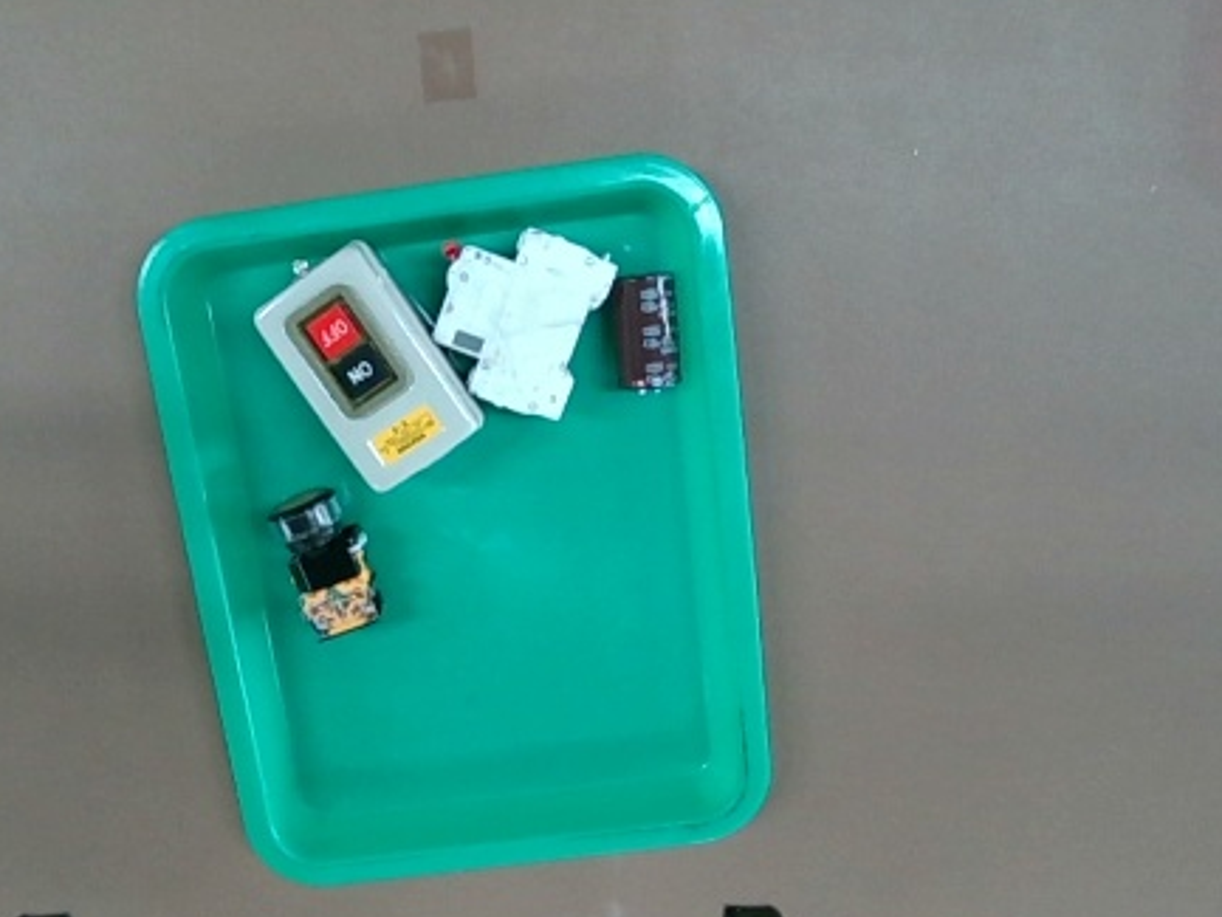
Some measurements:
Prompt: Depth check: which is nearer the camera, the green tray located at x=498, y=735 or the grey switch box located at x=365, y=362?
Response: grey switch box

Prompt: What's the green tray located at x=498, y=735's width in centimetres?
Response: 26.6

